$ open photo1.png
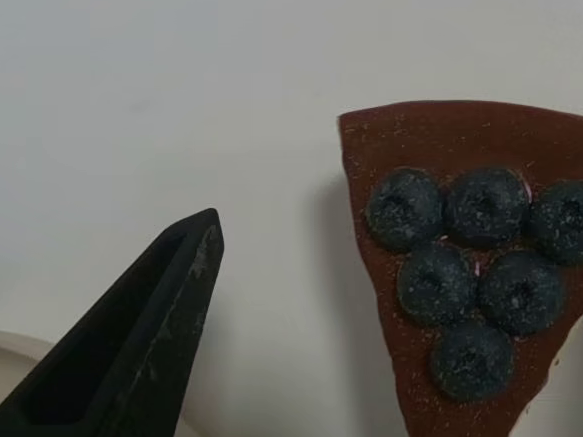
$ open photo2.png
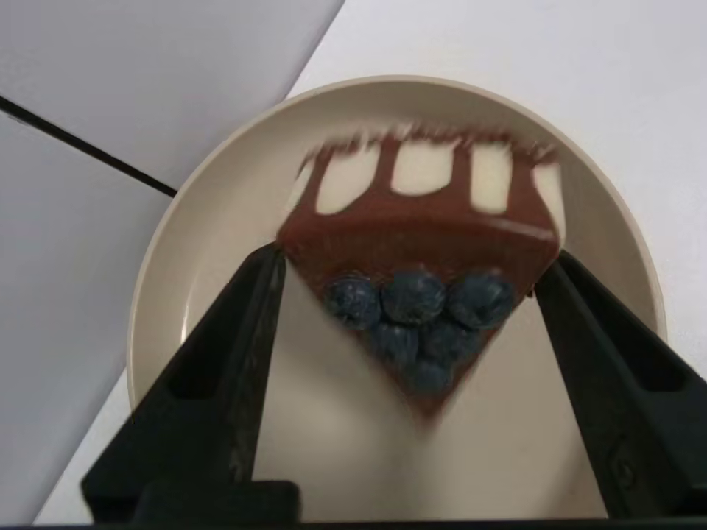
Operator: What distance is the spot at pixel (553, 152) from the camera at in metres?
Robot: 0.181
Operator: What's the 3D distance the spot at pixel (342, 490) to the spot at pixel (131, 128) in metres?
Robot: 0.177
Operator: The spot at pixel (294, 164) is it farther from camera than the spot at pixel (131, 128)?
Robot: Yes.
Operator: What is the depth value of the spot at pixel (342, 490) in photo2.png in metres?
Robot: 0.208
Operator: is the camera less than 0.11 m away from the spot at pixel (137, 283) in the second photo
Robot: No.
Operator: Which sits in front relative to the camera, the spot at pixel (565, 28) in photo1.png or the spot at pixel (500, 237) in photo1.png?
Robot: spot at pixel (500, 237) in photo1.png
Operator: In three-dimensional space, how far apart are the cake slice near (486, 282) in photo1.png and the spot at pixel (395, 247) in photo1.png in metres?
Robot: 0.020
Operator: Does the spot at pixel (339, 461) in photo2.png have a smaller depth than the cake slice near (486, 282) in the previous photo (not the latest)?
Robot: No.
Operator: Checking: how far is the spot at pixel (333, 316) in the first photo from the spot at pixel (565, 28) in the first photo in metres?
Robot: 0.103
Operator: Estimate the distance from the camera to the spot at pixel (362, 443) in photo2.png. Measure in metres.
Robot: 0.210
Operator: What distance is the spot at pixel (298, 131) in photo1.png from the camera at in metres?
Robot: 0.194
